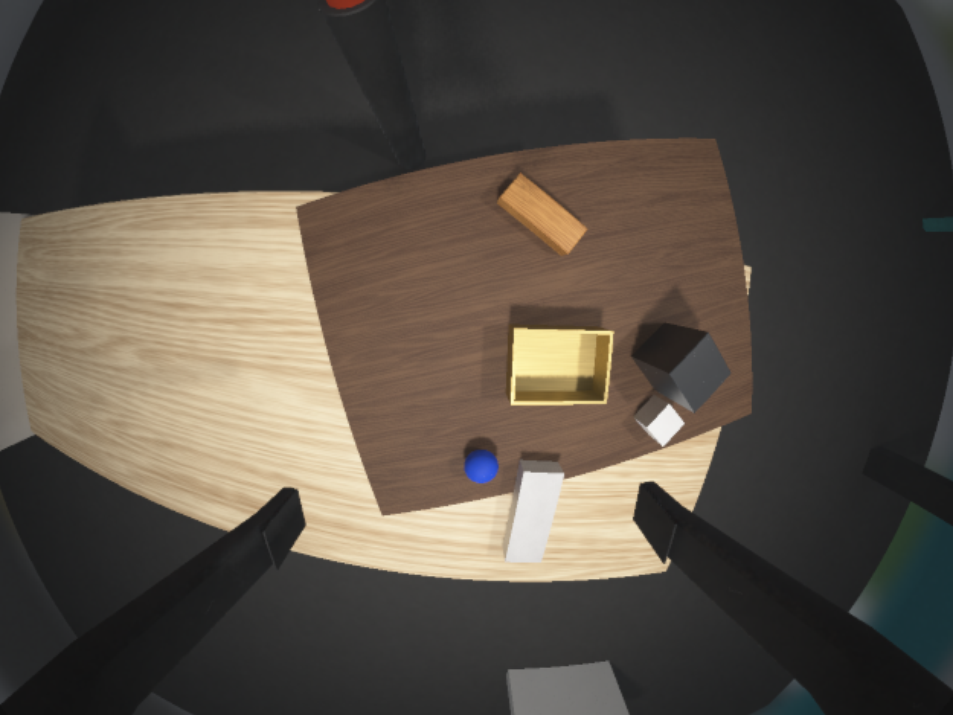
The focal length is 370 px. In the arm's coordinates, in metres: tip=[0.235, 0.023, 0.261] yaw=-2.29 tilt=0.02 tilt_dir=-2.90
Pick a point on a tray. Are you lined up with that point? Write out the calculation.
Tray: at (558, 365)
Where the gripper would land: (462, 345)
Offset right in the image: about 0.110 m
Offset up in the image: about -0.025 m
Image right, in the arm's axes = (cos(yaw), sin(yaw)) = (cos(-2.29), sin(-2.29)) = (-0.659, -0.752)
Image up, in the arm's axes = (-sin(yaw), cos(yaw)) = (0.752, -0.659)
Move = offset right * image right + offset up * image up = 0.110 * (-0.659, -0.752) + (-0.025) * (0.752, -0.659) = (-0.091, -0.066) m
New position = tip + move = (0.235, 0.023) + (-0.091, -0.066) = (0.144, -0.043) m
Distance to move = sqrt((-0.091)^2 + (-0.066)^2) = 0.112 m
Lined up (within 0.02 m)? 0.112 >= 0.02, so no
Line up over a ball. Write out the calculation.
Ball: at (481, 465)
Where the gripper would land: (462, 345)
Offset right in the image: about 0.018 m
Offset up in the image: about -0.130 m
Image right, in the arm's axes = (cos(yaw), sin(yaw)) = (cos(-2.29), sin(-2.29)) = (-0.659, -0.752)
Image up, in the arm's axes = (-sin(yaw), cos(yaw)) = (0.752, -0.659)
Move = offset right * image right + offset up * image up = 0.018 * (-0.659, -0.752) + (-0.130) * (0.752, -0.659) = (-0.110, 0.072) m
New position = tip + move = (0.235, 0.023) + (-0.110, 0.072) = (0.125, 0.095) m
Distance to move = sqrt((-0.110)^2 + 0.072^2) = 0.131 m
Lined up before the move (within 0.02 m)? 0.131 >= 0.02, so no
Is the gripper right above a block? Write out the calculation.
Block: at (542, 215)
Where the gripper would land: (462, 345)
Offset right in the image: about 0.084 m
Offset up in the image: about 0.138 m
Image right, in the arm's axes = (cos(yaw), sin(yaw)) = (cos(-2.29), sin(-2.29)) = (-0.659, -0.752)
Image up, in the arm's axes = (-sin(yaw), cos(yaw)) = (0.752, -0.659)
Move = offset right * image right + offset up * image up = 0.084 * (-0.659, -0.752) + 0.138 * (0.752, -0.659) = (0.048, -0.154) m
New position = tip + move = (0.235, 0.023) + (0.048, -0.154) = (0.283, -0.131) m
Distance to move = sqrt(0.048^2 + (-0.154)^2) = 0.161 m
Lined up (within 0.02 m)? 0.161 >= 0.02, so no
